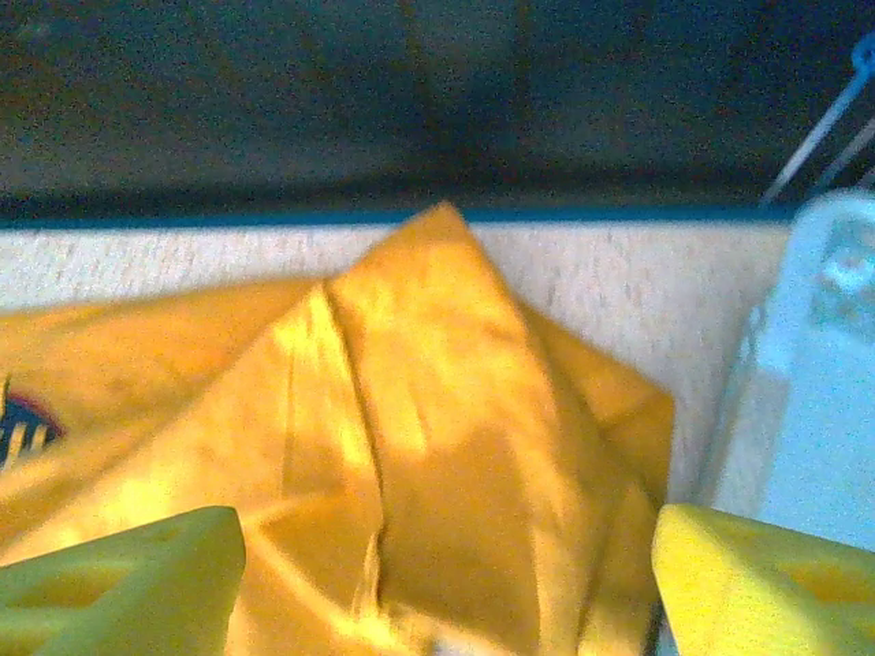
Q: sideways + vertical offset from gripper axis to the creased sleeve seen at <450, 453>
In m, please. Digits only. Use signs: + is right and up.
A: [0.002, -0.066]
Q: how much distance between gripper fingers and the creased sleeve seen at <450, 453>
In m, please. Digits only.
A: 0.123
